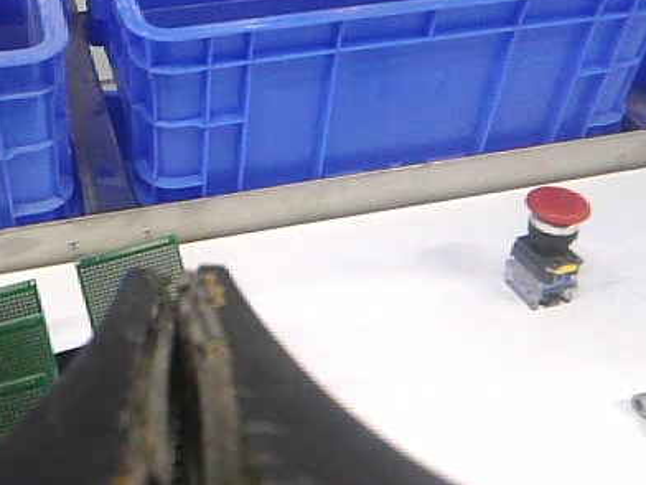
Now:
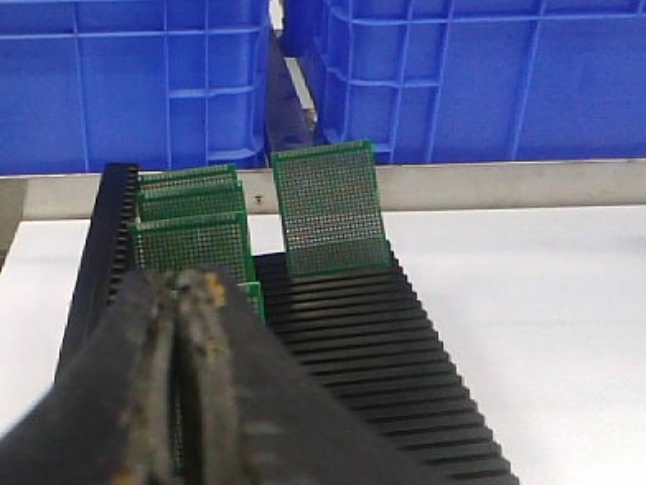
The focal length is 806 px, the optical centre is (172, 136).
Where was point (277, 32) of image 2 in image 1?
[81, 22]
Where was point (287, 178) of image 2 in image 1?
[93, 282]
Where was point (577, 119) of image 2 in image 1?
[377, 132]
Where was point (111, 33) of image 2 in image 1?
out of view
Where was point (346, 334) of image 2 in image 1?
hidden
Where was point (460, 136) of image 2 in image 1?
[269, 159]
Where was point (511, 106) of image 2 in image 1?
[315, 128]
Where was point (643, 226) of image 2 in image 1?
[438, 236]
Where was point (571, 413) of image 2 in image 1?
out of view
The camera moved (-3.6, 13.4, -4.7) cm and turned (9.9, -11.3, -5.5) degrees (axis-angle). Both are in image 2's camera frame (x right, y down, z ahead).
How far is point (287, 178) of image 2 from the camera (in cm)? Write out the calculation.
Match in image 1: (93, 282)
Lens distortion: small
With the camera's turn undone = (93, 282) rotated by (-9.9, 11.3, 5.5) degrees = (231, 431)
Disparity in y = 431 − 178 = 253 px
Pixels from centre = 431 − 136 = 295 px
Depth = (focal length × move down − pixels from centre × move ahead) / disparity = (806 × 13.4 − 295 × (-4.7)) / 253 = (10800.4 − (-1386.5)) / 253 = 12186.9 / 253 = 48.2 cm
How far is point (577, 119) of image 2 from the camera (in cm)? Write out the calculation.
Match in image 1: (377, 132)
Lens distortion: small
With the camera's turn undone = (377, 132) rotated by (-9.9, 11.3, 5.5) degrees = (555, 308)
Disparity in y = 308 − 119 = 189 px
Pixels from centre = 308 − 136 = 172 px
Depth = (focal length × move down − pixels from centre × move ahead) / disparity = (806 × 13.4 − 172 × (-4.7)) / 189 = (10800.4 − (-808.4)) / 189 = 11608.8 / 189 = 61.4 cm
